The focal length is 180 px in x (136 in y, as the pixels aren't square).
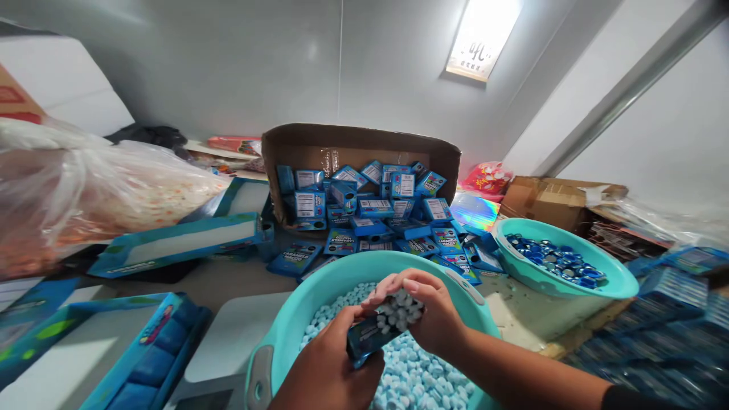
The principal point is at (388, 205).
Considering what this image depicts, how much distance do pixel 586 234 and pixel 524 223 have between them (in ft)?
3.47

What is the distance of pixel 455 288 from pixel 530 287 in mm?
295

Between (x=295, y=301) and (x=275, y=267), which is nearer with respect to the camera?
(x=295, y=301)

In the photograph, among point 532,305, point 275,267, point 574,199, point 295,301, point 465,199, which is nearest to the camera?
point 295,301

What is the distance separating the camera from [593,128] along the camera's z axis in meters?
1.18

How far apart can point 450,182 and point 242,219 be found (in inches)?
22.48

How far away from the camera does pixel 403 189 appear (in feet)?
1.86

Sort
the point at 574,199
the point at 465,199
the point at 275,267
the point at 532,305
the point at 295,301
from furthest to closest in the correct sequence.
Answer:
the point at 574,199, the point at 465,199, the point at 532,305, the point at 275,267, the point at 295,301

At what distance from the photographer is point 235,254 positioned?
1.285 feet

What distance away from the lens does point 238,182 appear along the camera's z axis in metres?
0.45

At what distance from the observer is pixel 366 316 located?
0.22m

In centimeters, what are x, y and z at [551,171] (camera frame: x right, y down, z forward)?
(139.4, -38.1, 153.7)

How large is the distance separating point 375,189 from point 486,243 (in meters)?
0.41

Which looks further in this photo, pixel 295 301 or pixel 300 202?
pixel 300 202

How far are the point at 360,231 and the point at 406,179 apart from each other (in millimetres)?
255

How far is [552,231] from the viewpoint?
1.935 feet

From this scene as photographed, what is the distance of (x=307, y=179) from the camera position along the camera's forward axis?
1.725ft

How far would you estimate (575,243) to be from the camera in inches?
21.82

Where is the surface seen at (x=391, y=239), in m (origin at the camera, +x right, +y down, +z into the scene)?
(0.007, 0.125, 0.493)

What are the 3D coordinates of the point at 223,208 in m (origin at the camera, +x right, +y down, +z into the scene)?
(-0.400, 0.009, 0.435)

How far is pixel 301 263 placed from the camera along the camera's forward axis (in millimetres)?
398

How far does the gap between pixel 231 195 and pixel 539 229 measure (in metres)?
0.93

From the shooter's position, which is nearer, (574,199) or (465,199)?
(465,199)
